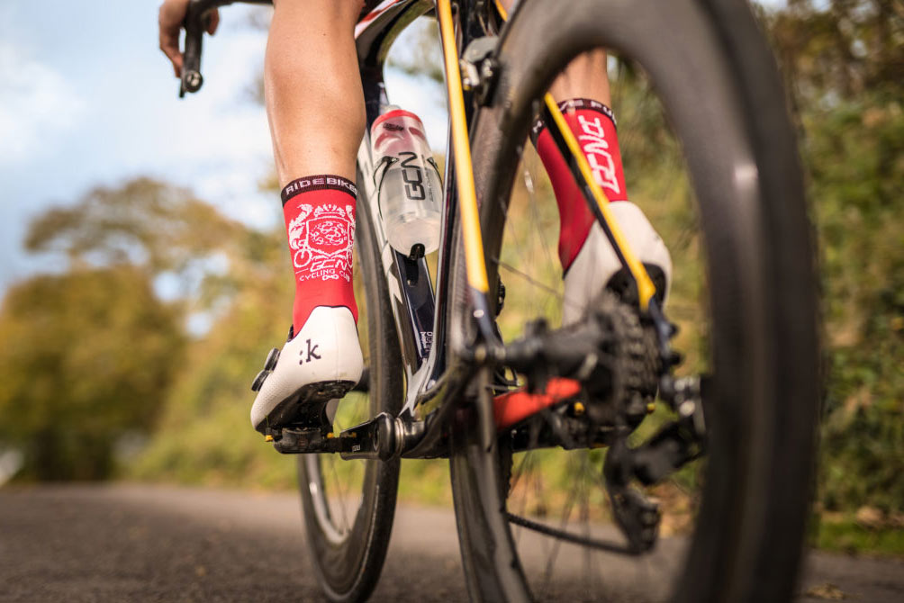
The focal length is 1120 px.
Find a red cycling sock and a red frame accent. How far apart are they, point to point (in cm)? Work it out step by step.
Red cycling sock: pixel (601, 162), depth ≈ 106.3 cm
Red frame accent: pixel (531, 401), depth ≈ 103.5 cm
Difference across the image ≈ 23.5 cm
Depth difference = 106.3 − 103.5 = 2.8 cm
Straight-line distance = √(difference across the image² + depth difference²) = √(23.5² + 2.8²) = 23.7 cm
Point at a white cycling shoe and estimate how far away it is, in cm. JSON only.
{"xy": [308, 373], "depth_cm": 118.2}
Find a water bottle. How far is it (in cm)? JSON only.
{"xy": [407, 182], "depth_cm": 129.7}
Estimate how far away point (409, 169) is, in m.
1.303
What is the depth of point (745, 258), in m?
0.780
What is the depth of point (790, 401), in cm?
76.3
